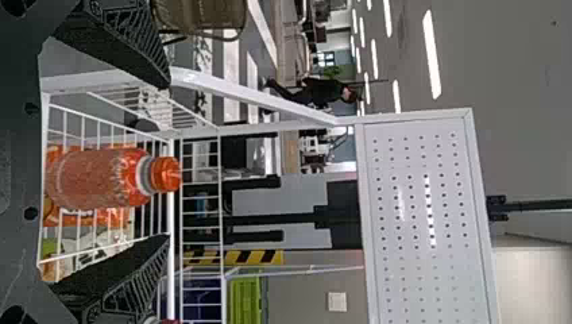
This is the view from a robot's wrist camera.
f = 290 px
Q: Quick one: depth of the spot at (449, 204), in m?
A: Depth: 0.5 m.
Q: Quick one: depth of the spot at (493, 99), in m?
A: Depth: 2.7 m.
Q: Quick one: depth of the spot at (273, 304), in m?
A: Depth: 2.1 m.
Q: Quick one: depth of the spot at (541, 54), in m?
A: Depth: 2.2 m.
